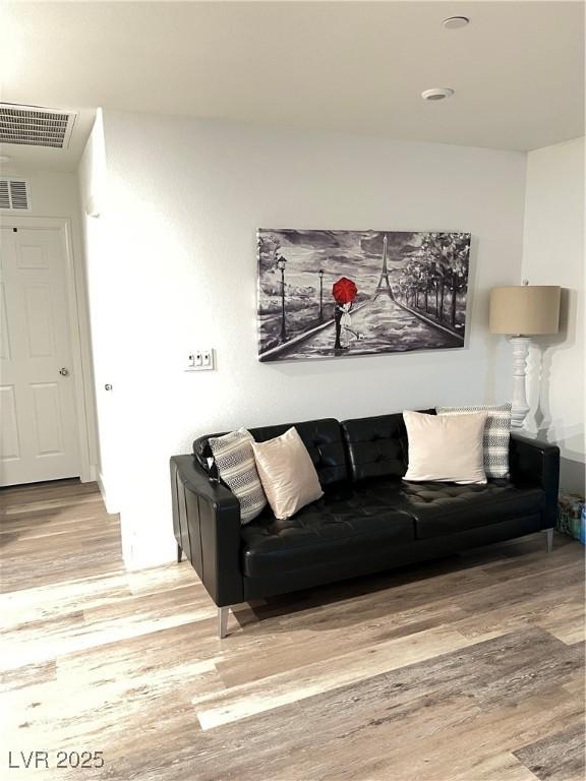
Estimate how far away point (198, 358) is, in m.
3.352
